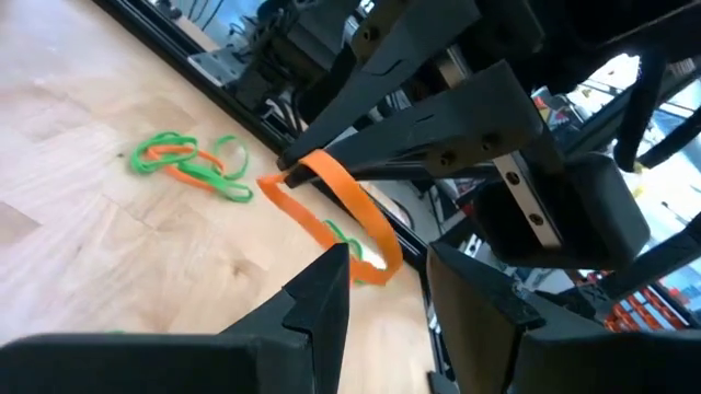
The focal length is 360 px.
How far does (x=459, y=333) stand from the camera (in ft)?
0.268

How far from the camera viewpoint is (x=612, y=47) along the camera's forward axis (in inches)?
4.47

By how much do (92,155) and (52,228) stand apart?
0.248 feet

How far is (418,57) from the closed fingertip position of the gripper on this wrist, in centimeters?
6.7

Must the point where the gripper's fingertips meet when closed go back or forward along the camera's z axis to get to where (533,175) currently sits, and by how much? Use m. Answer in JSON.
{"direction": "forward", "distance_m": 0.030}

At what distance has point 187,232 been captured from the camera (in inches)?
11.02

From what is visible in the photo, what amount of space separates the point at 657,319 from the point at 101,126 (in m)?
3.714

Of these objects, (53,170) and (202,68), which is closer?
(53,170)

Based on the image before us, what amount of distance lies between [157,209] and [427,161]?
8.75 inches

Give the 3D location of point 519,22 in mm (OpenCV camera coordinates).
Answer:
(55, -59, 116)

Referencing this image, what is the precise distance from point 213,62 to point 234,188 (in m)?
0.203

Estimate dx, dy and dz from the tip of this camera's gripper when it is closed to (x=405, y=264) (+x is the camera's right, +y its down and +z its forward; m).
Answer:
(0.070, 0.079, 0.433)

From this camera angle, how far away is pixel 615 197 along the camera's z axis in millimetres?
122

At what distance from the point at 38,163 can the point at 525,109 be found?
0.285 metres

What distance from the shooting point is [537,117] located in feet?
0.373

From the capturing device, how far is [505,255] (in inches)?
6.46

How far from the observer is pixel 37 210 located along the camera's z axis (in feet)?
0.685

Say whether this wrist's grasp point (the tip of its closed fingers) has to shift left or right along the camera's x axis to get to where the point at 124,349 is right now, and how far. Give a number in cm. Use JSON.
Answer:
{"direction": "left", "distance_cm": 3.3}

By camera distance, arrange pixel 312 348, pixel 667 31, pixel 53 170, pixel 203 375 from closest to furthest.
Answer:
pixel 203 375 < pixel 312 348 < pixel 667 31 < pixel 53 170

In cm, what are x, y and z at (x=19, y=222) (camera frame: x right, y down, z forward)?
(-18.8, 1.3, 19.7)

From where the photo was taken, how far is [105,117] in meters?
0.297

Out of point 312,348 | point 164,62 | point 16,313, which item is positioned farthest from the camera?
point 164,62

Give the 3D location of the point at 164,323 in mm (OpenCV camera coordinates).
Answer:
(-117, 77, 219)

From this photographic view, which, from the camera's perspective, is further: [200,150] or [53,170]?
[200,150]

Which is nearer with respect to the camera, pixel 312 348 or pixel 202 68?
pixel 312 348

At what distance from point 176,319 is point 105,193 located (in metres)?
0.105

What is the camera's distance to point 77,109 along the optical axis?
0.920 ft
